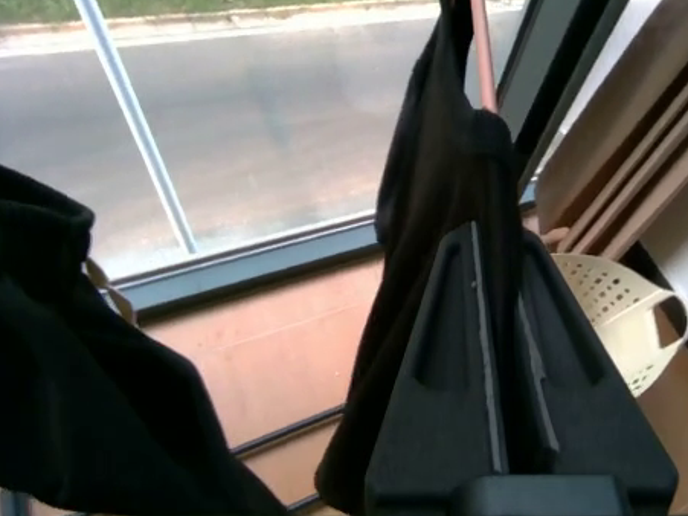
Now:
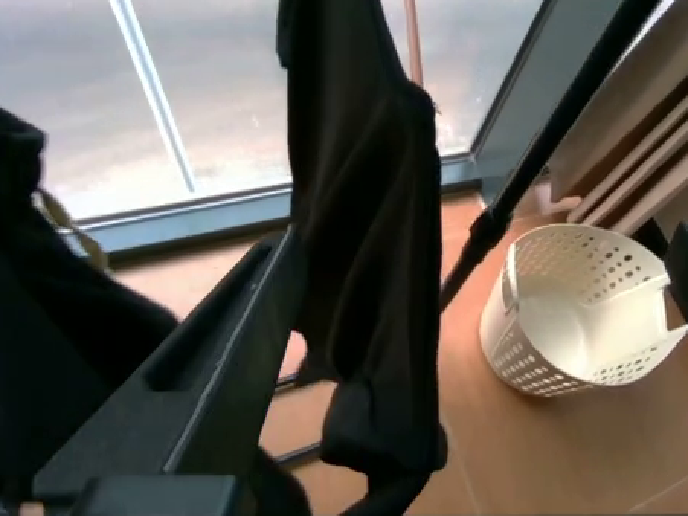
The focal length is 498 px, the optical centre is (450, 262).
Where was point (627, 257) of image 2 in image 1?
[615, 280]
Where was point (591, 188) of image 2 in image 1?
[576, 217]
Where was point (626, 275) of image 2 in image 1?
[616, 298]
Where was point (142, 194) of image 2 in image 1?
[144, 258]
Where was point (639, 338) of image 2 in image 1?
[636, 358]
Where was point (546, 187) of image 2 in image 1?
[534, 220]
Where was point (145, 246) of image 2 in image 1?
[149, 307]
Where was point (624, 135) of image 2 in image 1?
[601, 164]
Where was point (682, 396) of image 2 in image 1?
[686, 413]
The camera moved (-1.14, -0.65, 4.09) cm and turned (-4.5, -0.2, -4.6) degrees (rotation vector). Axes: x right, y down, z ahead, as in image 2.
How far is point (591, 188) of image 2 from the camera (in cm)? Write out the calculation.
Match in image 1: (576, 217)
Lens distortion: small
With the camera's turn undone = (576, 217) rotated by (4.5, 0.2, 4.6) degrees = (584, 188)
Parallax in x = 584 - 591 = -7 px, too small to triangulate
Estimated depth ≈ 149.7 cm
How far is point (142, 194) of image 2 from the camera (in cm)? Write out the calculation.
Match in image 1: (144, 258)
Lens distortion: small
With the camera's turn undone = (144, 258) rotated by (4.5, 0.2, 4.6) degrees = (148, 194)
Parallax in x = 148 - 142 = 6 px, too small to triangulate
Estimated depth ≈ 124.6 cm
